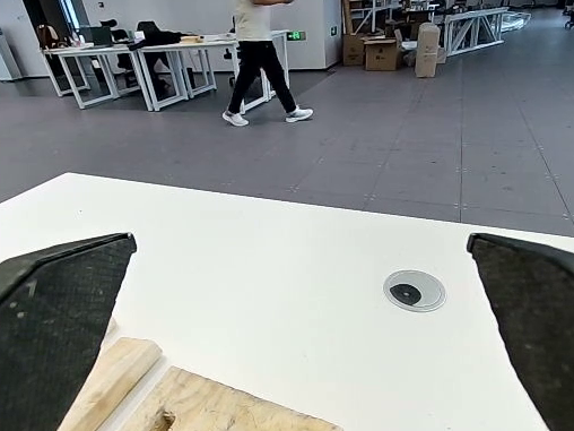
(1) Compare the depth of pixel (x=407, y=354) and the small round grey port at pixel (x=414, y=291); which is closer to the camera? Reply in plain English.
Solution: Pixel (x=407, y=354), I think.
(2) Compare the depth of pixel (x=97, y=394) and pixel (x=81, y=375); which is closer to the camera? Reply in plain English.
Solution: Pixel (x=81, y=375), I think.
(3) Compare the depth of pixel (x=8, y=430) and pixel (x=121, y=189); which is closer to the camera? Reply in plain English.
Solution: Pixel (x=8, y=430), I think.
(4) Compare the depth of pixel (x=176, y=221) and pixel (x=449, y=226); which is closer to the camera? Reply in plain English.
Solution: Pixel (x=449, y=226), I think.
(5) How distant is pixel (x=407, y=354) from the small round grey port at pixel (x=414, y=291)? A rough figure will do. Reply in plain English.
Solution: About 3 in.
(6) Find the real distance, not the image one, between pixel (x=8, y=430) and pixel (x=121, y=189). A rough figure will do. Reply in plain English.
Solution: They're about 25 in apart.
